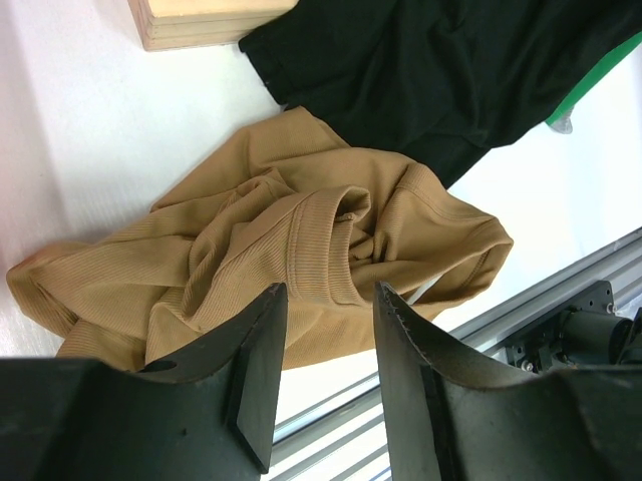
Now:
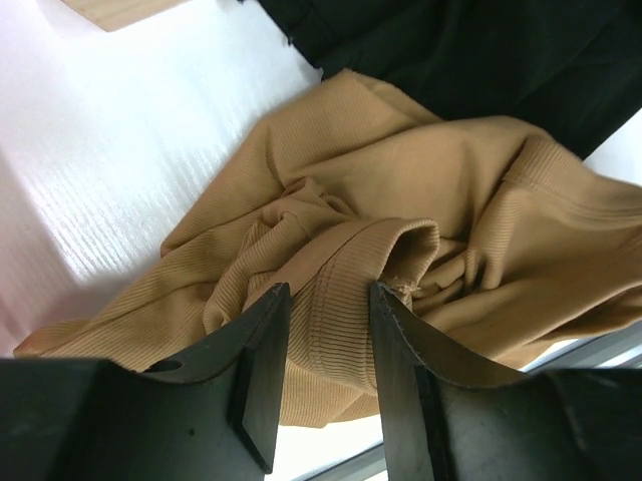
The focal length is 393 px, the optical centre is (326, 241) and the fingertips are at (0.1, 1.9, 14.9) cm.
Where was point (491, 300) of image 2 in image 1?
[391, 267]
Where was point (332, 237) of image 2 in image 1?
[295, 195]
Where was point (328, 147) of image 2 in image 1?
[286, 151]
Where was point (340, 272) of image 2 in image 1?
[310, 210]
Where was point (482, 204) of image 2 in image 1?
[383, 203]
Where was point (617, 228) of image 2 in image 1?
[462, 226]
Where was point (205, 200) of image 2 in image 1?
[194, 175]
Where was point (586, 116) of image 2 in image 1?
[441, 167]
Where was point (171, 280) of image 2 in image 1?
[164, 226]
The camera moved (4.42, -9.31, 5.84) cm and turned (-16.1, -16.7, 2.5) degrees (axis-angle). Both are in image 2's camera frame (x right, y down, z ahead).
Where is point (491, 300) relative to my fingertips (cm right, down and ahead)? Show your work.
Same point in image 1: (391, 267)
Lens distortion: small
Corrected for the turn = (391, 267) rotated by (16.1, 16.7, -2.5) degrees = (521, 145)
Shift in y = 145 − 300 = -155 px
Pixels from centre = 145 − 241 = -96 px
Depth = (focal length × move down − pixels from centre × move ahead) ÷ shift = (393 × (-9.31) − (-96) × 5.84) ÷ (-155) = (-3658.83 − (-560.64)) ÷ (-155) = -3098.19 ÷ (-155) = 20.0 cm
Right of the camera = (x − centre x) × depth ÷ focal length = (491 − 326) × 20.0 ÷ 393 = 8.4 cm
Down from the camera = (y − centre y) × depth ÷ focal length = (300 − 241) × 20.0 ÷ 393 = 3.0 cm
Offset = (right, down, depth) − fingertips = (8.4, 3.0, 20.0) − (0.1, 1.9, 14.9) = (8.3, 1.1, 5.1) cm
Between the fingers? no
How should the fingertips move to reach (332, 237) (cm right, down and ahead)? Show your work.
Same point in image 1: (295, 195)
Lens distortion: small
Corrected for the turn = (295, 195) rotated by (16.1, 16.7, -2.5) degrees = (409, 72)
Shift in y = 72 − 237 = -165 px
Pixels from centre = 72 − 241 = -169 px
Depth = (focal length × move down − pixels from centre × move ahead) ÷ shift = (393 × (-9.31) − (-169) × 5.84) ÷ (-165) = (-3658.83 − (-986.96)) ÷ (-165) = -2671.87 ÷ (-165) = 16.2 cm
Right of the camera = (x − centre x) × depth ÷ focal length = (332 − 326) × 16.2 ÷ 393 = 0.2 cm
Down from the camera = (y − centre y) × depth ÷ focal length = (237 − 241) × 16.2 ÷ 393 = -0.2 cm
Offset = (right, down, depth) − fingertips = (0.2, -0.2, 16.2) − (0.1, 1.9, 14.9) = (0.1, -2.1, 1.3) cm
Between the fingers? no
